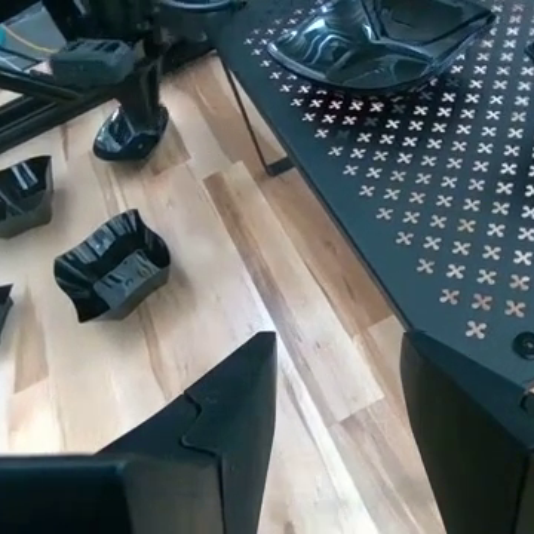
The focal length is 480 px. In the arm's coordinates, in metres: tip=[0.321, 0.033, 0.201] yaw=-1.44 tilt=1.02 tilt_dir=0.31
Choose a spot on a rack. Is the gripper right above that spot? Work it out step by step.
Rack: at (484, 223)
Where the gripper would land: (425, 512)
Gap right in the image ≈ 0.048 m
Gap up in the image ≈ 0.079 m
Image right, in the arm's axes = (cos(yaw), sin(yaw)) = (cos(-1.44), sin(-1.44)) = (0.130, -0.991)
Image up, in the arm's axes = (-sin(yaw), cos(yaw)) = (0.991, 0.130)
Move = gap right · image right + gap up · image up = 0.048 · (0.130, -0.991) + 0.079 · (0.991, 0.130) = (0.085, -0.037) m
Target = tip + move = (0.321, 0.033) + (0.085, -0.037) = (0.406, -0.004) m
Length of the move = √(0.085² + (-0.037)²) = 0.093 m
Lined up (within 0.02 m)? 0.093 ≥ 0.02, so no
